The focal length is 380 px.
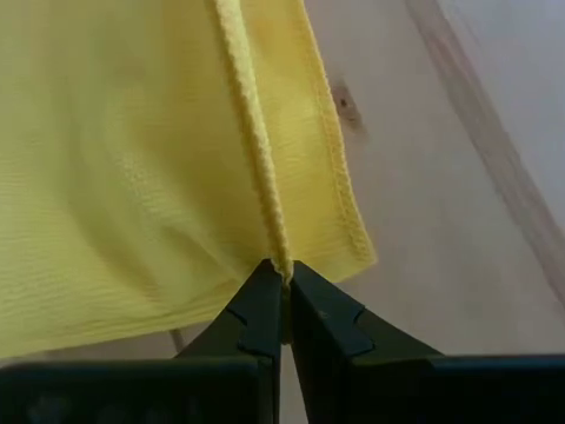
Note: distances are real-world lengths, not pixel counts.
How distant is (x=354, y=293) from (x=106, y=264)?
0.083m

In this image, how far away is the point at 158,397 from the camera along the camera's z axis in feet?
0.111

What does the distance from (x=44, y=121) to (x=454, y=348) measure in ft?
0.530

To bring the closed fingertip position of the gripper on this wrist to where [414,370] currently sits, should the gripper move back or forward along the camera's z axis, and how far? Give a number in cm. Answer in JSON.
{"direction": "back", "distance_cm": 6.7}

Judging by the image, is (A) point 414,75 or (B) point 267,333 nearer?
(B) point 267,333

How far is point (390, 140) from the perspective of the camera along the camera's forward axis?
0.138 metres

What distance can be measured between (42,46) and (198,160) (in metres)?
0.076

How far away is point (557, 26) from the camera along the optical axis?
5.72 inches

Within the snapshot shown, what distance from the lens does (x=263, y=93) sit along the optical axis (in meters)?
0.128

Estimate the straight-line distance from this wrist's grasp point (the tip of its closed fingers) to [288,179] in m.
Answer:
0.032

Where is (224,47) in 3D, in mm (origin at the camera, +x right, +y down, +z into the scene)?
(-19, -54, 124)

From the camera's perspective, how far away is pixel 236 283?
0.399 ft

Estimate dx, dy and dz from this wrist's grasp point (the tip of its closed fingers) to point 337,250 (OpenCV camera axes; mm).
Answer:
(15, -5, 17)

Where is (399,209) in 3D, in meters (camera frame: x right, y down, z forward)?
(0.040, -0.001, 0.135)

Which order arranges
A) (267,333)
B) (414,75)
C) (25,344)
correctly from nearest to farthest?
(267,333), (25,344), (414,75)

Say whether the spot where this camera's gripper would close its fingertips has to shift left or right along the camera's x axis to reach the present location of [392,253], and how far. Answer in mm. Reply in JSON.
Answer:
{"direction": "right", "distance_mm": 34}

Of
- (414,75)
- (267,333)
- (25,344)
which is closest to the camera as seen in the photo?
(267,333)

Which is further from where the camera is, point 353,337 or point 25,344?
point 25,344

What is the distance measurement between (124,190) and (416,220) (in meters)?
0.099

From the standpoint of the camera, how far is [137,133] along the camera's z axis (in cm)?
12.7

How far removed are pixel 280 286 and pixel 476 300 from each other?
7.9cm

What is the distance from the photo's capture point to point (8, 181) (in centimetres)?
12.8

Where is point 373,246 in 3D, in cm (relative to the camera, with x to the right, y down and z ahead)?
(3.1, 1.2, 13.3)

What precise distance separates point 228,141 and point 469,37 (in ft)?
0.320

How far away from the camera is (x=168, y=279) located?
4.77 inches

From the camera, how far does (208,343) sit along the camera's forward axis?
6.1cm
